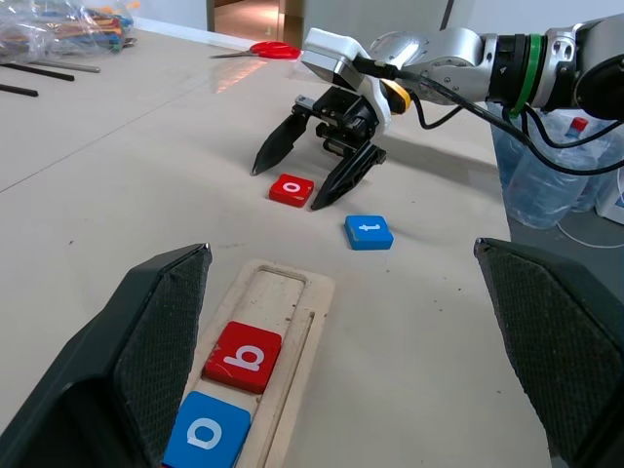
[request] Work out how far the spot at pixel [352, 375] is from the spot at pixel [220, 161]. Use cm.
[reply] 23.5 cm
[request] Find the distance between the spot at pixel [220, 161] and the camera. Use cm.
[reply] 35.6 cm
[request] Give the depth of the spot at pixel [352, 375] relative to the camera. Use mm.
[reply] 202 mm
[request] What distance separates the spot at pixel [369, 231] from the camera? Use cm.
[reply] 28.8 cm
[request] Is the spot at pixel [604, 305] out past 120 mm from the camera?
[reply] No
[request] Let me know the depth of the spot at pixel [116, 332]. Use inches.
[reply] 2.5 in
